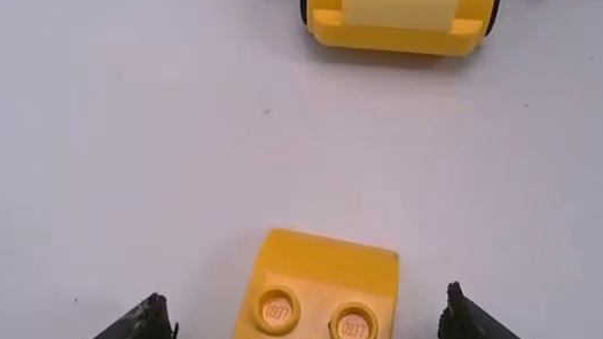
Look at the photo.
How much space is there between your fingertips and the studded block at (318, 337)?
0.007 m
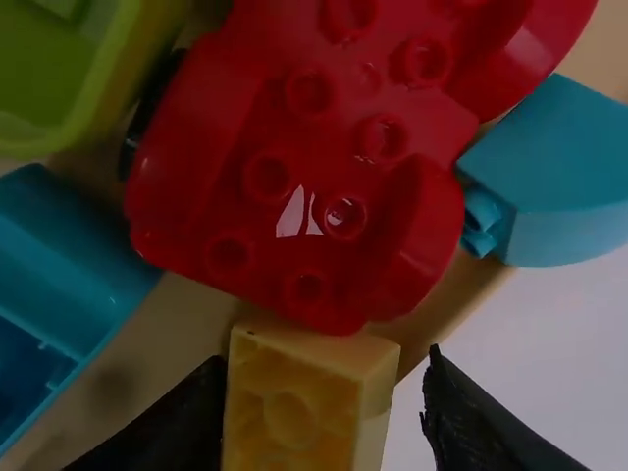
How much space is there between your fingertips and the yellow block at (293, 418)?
0.022 m
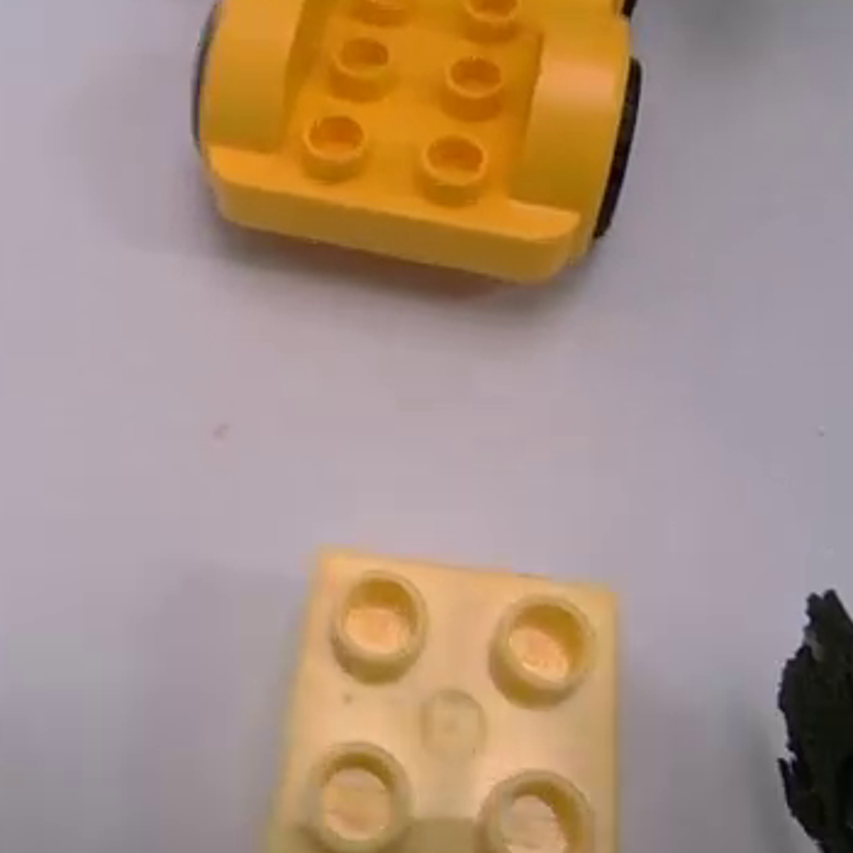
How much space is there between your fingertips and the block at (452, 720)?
0.012 m
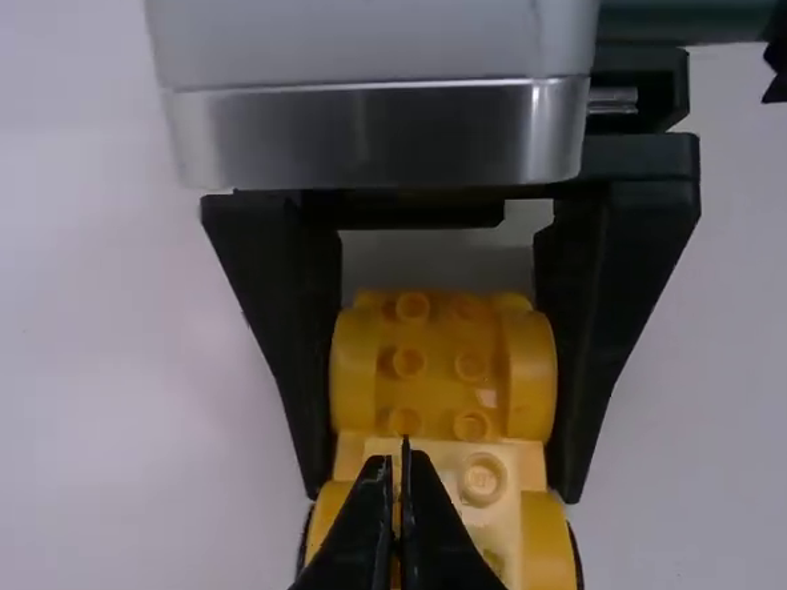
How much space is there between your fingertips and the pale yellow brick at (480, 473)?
0.028 m
